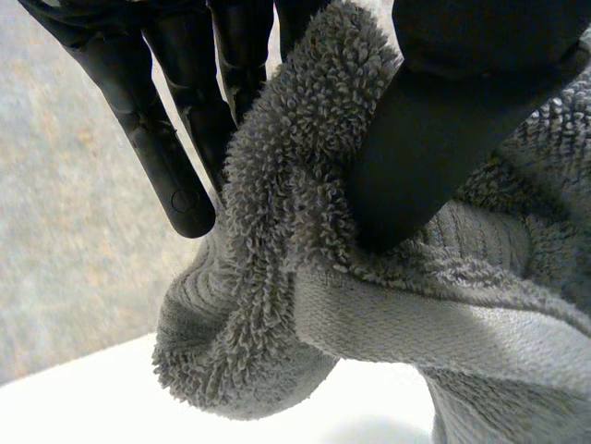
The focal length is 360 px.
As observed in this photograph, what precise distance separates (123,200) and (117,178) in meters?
0.043

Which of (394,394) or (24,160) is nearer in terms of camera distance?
(394,394)

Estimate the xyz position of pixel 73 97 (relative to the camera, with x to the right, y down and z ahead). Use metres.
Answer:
(-0.398, -0.228, 0.642)

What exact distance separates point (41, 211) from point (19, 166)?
84mm

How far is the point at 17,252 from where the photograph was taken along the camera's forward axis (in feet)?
2.114

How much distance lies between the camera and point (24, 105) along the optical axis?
619mm

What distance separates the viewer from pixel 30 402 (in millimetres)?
589

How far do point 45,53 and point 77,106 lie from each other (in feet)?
0.313

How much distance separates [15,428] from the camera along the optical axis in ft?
1.740

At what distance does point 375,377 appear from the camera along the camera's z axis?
1.575 ft

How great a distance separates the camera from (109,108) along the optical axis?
0.665 meters

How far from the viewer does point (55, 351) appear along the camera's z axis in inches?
27.06

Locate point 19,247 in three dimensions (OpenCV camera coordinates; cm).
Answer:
(-49.7, 4.0, 64.5)

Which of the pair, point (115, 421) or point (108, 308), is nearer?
point (115, 421)

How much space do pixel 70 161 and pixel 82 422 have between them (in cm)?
43.4

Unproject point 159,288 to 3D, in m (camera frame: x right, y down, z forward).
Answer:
(-0.280, 0.129, 0.739)

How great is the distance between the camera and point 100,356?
693mm

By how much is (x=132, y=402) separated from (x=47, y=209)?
1.239 feet

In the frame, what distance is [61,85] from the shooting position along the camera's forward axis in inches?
24.92

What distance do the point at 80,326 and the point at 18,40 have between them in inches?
20.32
